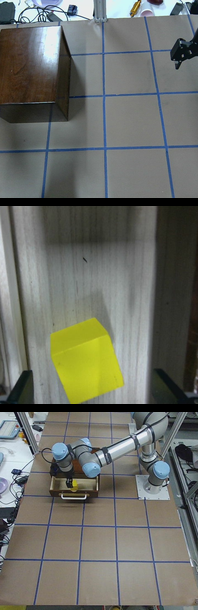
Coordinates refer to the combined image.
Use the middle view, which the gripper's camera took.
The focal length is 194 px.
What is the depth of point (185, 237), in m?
0.192
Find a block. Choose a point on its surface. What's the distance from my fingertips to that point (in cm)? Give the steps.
Where the fingertips would meet: at (91, 373), depth: about 16.0 cm
Block: at (85, 360), depth: about 15.5 cm
Forward = object depth - fingertip depth = 15.5 - 16.0 = -0.5 cm
Right of the fingertips: about -0.5 cm
Down from the fingertips: about -1.3 cm
Total distance = sqrt(forward^2 + right^2 + down^2) = sqrt((-0.5)^2 + (-0.5)^2 + (-1.3)^2) = 1.5 cm
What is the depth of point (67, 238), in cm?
17.9
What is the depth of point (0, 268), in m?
0.140
